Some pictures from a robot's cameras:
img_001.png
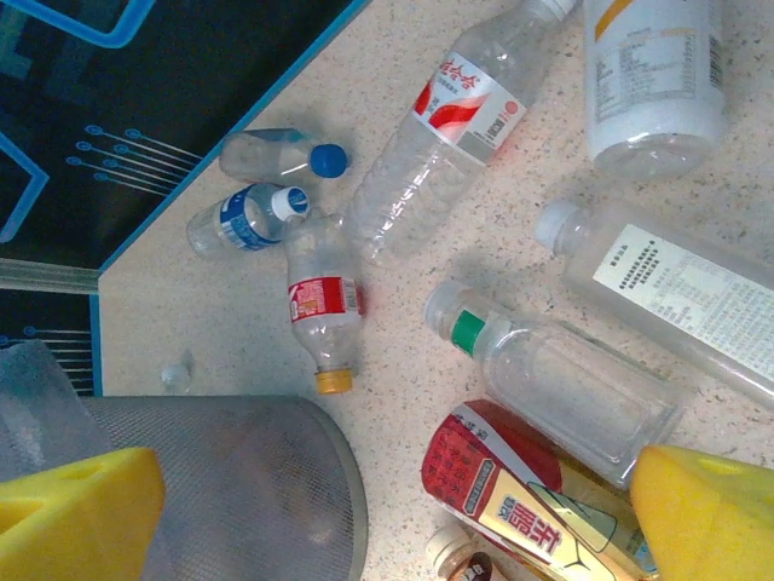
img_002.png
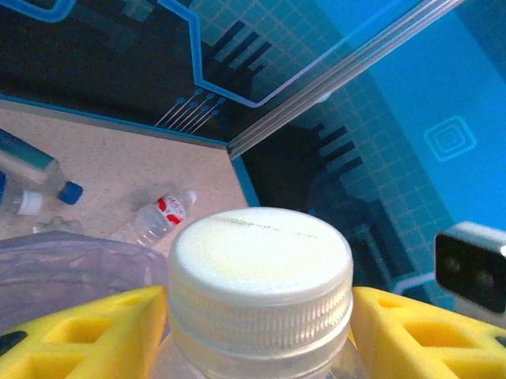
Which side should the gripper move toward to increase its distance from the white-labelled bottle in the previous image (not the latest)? left
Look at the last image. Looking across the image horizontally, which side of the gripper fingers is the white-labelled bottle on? left
